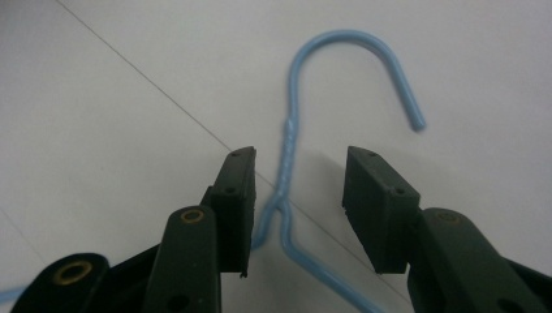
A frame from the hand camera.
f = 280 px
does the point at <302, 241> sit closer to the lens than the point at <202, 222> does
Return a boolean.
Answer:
false
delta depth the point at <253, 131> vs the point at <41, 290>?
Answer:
approx. 8cm
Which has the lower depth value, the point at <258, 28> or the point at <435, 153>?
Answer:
the point at <435, 153>
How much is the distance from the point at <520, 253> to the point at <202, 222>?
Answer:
approx. 12cm
